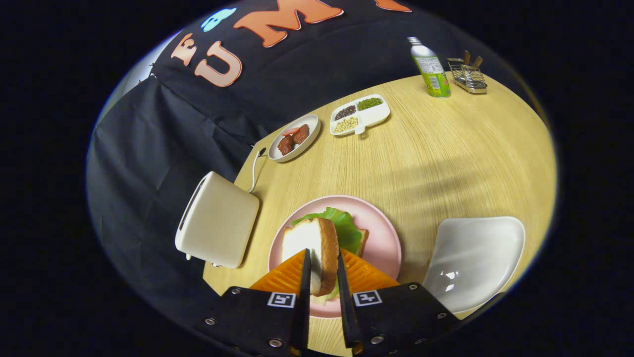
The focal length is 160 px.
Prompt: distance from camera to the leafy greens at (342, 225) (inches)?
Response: 8 in

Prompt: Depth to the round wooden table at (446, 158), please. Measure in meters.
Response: 0.19 m

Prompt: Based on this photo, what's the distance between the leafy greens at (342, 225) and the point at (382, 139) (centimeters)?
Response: 21 cm

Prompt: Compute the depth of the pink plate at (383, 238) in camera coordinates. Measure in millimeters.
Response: 179 mm

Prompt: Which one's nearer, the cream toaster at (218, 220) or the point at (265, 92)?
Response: the cream toaster at (218, 220)

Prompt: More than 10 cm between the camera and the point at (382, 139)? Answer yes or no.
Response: yes

